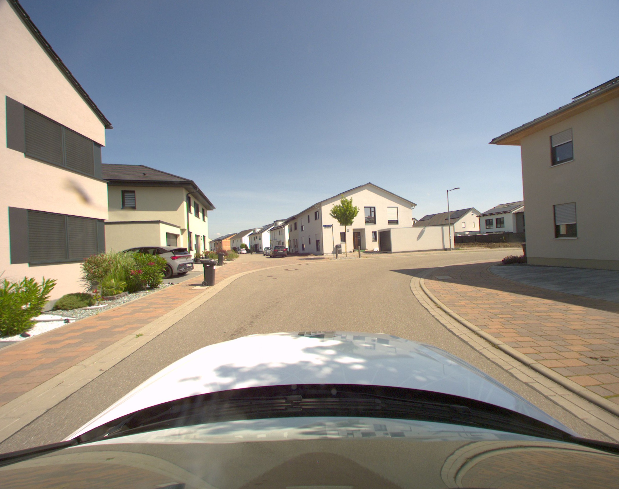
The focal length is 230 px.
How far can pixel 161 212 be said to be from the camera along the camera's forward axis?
16.4 m

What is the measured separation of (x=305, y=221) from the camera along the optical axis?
111 feet

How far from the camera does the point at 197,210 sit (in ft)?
72.1

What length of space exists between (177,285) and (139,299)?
226 cm

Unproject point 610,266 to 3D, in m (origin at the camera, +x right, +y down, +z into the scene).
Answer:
(9.92, 0.76, 7.76)

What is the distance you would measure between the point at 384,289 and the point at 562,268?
22.5 feet

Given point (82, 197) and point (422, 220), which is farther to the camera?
point (422, 220)

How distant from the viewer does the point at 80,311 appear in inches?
219

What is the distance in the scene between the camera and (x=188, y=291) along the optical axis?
24.9 ft

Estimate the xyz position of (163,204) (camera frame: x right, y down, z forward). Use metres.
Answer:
(-10.69, -2.72, 16.44)

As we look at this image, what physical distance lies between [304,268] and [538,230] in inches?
432

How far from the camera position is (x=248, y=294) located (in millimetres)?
7056

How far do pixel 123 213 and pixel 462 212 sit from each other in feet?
223

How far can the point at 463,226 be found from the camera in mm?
57904

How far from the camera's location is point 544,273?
26.2 feet

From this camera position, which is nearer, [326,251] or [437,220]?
[326,251]

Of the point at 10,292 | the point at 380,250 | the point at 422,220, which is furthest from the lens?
the point at 422,220

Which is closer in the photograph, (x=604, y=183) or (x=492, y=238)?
(x=604, y=183)

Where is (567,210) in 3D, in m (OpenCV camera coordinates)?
(9.66, -1.21, 8.82)

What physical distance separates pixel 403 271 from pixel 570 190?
6.72m

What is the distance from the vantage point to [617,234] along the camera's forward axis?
24.8 ft

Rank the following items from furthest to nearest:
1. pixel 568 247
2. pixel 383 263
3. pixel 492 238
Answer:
pixel 492 238 > pixel 383 263 > pixel 568 247

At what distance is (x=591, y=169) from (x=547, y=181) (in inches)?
52.1
